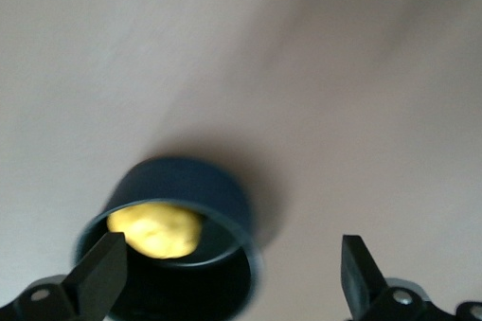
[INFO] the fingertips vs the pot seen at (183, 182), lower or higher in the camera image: lower
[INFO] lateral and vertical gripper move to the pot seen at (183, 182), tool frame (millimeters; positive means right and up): -58, -27
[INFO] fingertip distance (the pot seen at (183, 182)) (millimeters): 181
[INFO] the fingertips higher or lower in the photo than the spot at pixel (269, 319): higher
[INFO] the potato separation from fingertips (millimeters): 209
